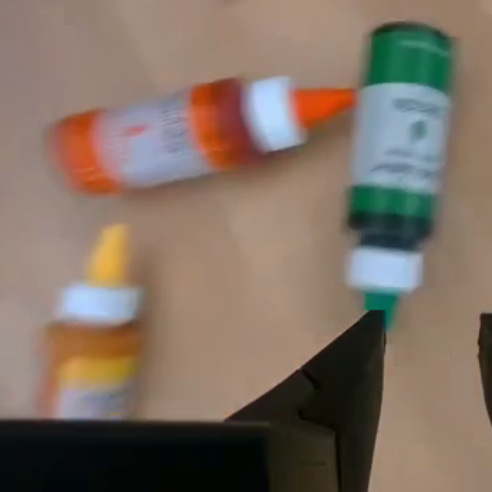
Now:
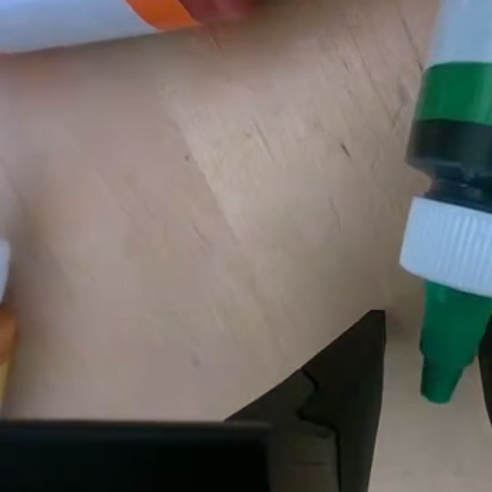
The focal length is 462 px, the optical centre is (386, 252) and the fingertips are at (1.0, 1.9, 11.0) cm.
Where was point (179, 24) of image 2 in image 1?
[230, 167]
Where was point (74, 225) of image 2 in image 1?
[176, 277]
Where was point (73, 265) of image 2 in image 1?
[175, 300]
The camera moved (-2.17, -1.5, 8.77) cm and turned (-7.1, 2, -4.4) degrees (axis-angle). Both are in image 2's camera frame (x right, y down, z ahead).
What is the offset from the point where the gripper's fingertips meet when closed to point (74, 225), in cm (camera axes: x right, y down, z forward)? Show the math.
In image 1: (176, 277)
Lens distortion: small
With the camera's turn undone = (176, 277) rotated by (7.1, -2, 4.4) degrees = (156, 202)
Shift in x = 156 - 74 = 82 px
Pixels from centre = 156 - 386 = -230 px
Depth = (focal length * move right - pixels from centre * move ahead) / shift = (462 * (-2.17) - (-230) * 8.77) / 82 = (-1002.54 - (-2017.1)) / 82 = 1014.56 / 82 = 12.4 cm
Right of the camera = (x - centre x) * depth / focal length = (74 - 386) * 12.4 / 462 = -8.4 cm
Down from the camera = (y - centre y) * depth / focal length = (225 - 252) * 12.4 / 462 = -0.7 cm
Offset = (right, down, depth) - fingertips = (-8.4, -0.7, 12.4) - (1.0, 1.9, 11.0) = (-9.4, -2.6, 1.4) cm
Between the fingers? no
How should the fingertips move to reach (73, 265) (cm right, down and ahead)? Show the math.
In image 1: (175, 300)
Lens distortion: small
With the camera's turn undone = (175, 300) rotated by (7.1, -2, 4.4) degrees = (155, 226)
Shift in x = 155 - 73 = 82 px
Pixels from centre = 155 - 386 = -231 px
Depth = (focal length * move right - pixels from centre * move ahead) / shift = (462 * (-2.17) - (-231) * 8.77) / 82 = (-1002.54 - (-2025.87)) / 82 = 1023.33 / 82 = 12.5 cm
Right of the camera ≈ -8.6 cm
Down from the camera ≈ 0.4 cm
Offset = (right, down, depth) - fingertips = (-8.6, 0.4, 12.5) - (1.0, 1.9, 11.0) = (-9.6, -1.5, 1.5) cm
Between the fingers? no
